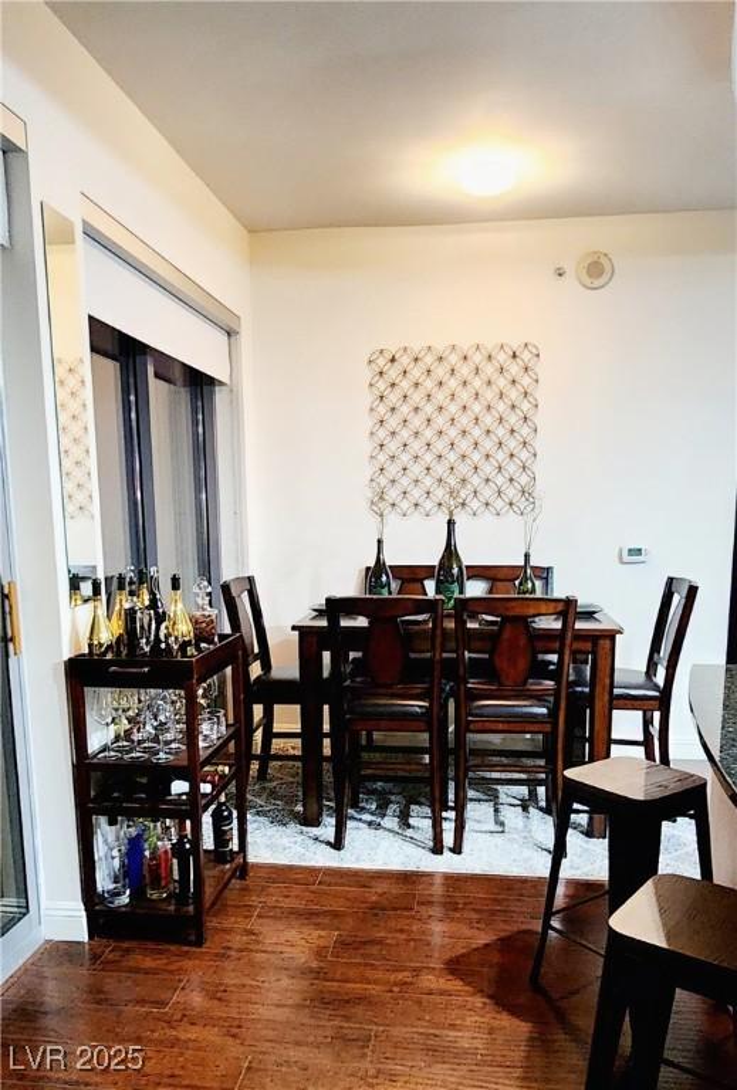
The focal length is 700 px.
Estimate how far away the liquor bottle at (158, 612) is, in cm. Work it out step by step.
Edge pixels: (156, 568), (158, 656)
Real size ~ 28.7 cm
Apparent size = sqrt((158 - 156)**2 + (656 - 568)**2) = 88 px
Distance = focal length * real size / apparent size = 700 * 28.7 / 88 = 228.3 cm
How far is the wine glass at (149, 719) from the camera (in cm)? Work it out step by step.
Edge pixels: (151, 689), (151, 757)
Real size ~ 22.8 cm
Apparent size = 757 - 689 = 68 px
Distance = focal length * real size / apparent size = 700 * 22.8 / 68 = 234.7 cm
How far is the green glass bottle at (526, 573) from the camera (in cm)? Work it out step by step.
Edge pixels: (526, 550), (526, 596)
Real size ~ 21.6 cm
Apparent size = 596 - 550 = 46 px
Distance = focal length * real size / apparent size = 700 * 21.6 / 46 = 328.7 cm
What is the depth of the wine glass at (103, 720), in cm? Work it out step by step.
Edge pixels: (102, 688), (103, 752)
Real size ~ 20.7 cm
Apparent size = sqrt((103 - 102)**2 + (752 - 688)**2) = 64 px
Distance = focal length * real size / apparent size = 700 * 20.7 / 64 = 226.4 cm
